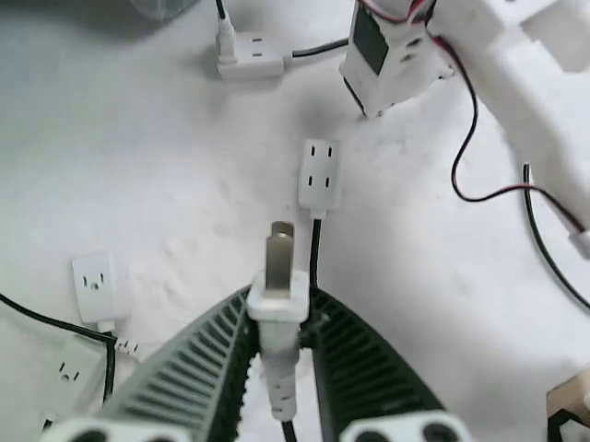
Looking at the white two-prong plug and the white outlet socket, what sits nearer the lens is the white two-prong plug.
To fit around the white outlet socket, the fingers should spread 2.8 centimetres.
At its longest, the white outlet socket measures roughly 5.7 centimetres.
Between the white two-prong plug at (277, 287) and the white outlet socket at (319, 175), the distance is 19.3 centimetres.
